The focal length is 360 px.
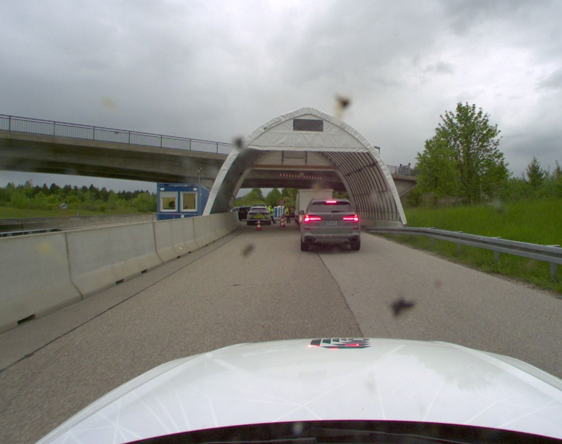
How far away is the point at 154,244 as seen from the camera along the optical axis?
10148 millimetres

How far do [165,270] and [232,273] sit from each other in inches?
67.5

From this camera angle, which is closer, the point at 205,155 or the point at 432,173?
the point at 432,173

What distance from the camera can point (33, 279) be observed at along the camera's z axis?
234 inches

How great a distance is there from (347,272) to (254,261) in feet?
9.98

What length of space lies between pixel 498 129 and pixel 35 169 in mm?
45888

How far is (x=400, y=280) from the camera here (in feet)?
22.7

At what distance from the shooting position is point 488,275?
6962mm

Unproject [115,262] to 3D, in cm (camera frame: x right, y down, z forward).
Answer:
(-334, 80, 815)

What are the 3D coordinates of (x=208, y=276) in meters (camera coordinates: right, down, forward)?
(-1.47, 1.14, 8.11)

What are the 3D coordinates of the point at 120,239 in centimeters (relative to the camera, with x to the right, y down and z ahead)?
(-338, 36, 845)

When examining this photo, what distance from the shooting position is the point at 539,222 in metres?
10.1

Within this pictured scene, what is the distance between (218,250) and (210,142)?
24.4 metres

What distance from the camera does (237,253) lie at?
11.8 meters

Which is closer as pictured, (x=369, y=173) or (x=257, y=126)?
(x=257, y=126)

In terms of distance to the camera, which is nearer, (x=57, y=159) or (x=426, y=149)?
(x=426, y=149)

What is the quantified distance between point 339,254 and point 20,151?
29.7 metres

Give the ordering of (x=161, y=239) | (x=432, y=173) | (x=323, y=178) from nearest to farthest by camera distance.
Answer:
(x=161, y=239)
(x=432, y=173)
(x=323, y=178)

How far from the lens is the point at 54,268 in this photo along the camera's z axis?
20.8 ft

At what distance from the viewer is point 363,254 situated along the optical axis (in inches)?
418

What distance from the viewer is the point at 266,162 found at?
28.9 metres

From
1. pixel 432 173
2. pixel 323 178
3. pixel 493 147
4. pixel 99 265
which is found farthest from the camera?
pixel 323 178

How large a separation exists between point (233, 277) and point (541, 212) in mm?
10821
